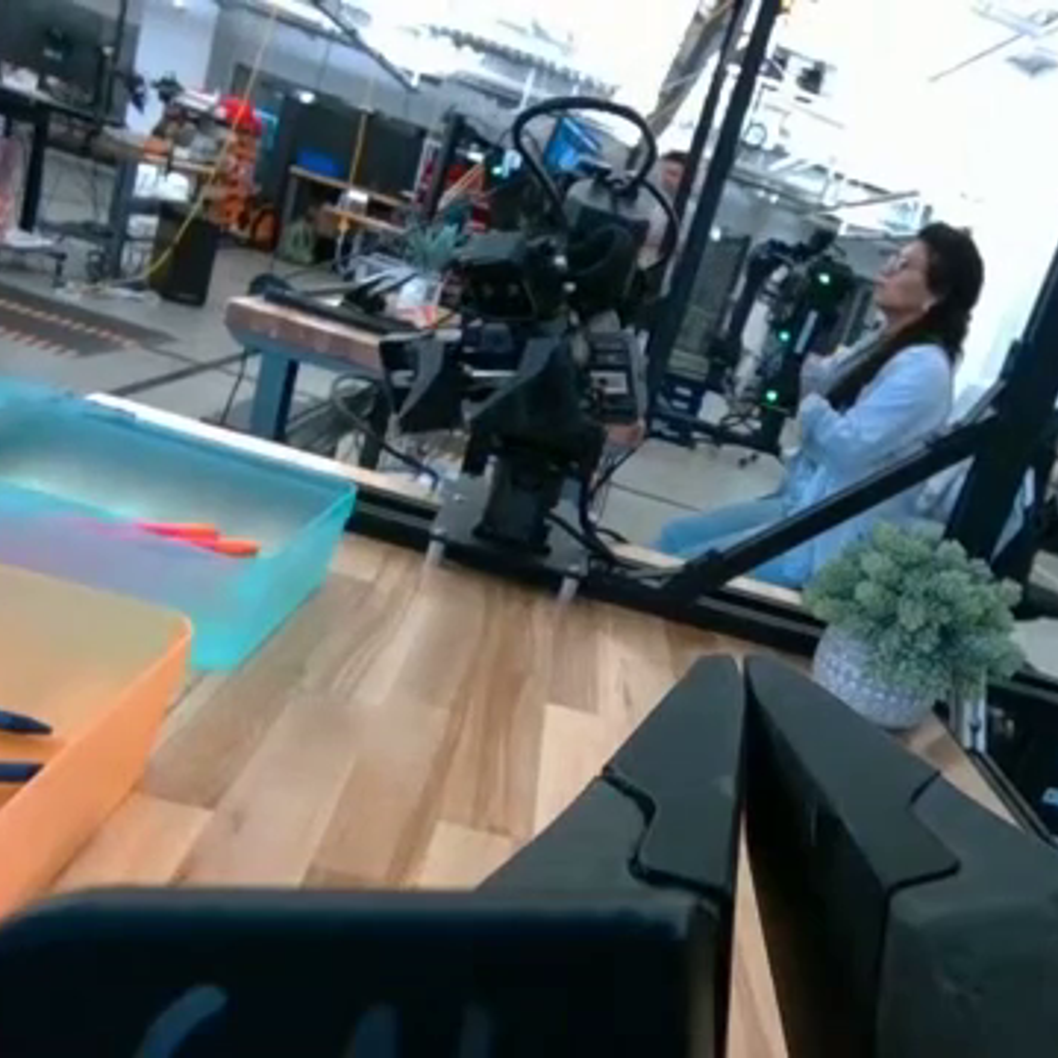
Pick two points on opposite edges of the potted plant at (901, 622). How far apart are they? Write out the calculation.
Actual size ≈ 13.7 cm
Edge pixels: (827, 568), (986, 685)
Apparent size = √((986 - 827)² + (685 - 568)²) = 197 px
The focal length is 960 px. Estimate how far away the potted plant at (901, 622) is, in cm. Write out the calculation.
Depth = focal length × actual size / apparent size = 960 × 13.7 / 197 = 66.8 cm
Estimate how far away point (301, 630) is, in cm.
56.5
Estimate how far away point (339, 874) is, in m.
0.380
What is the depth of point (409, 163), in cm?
442.0
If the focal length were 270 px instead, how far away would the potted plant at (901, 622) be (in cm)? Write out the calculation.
Depth = focal length × actual size / apparent size = 270 × 13.7 / 197 = 18.8 cm
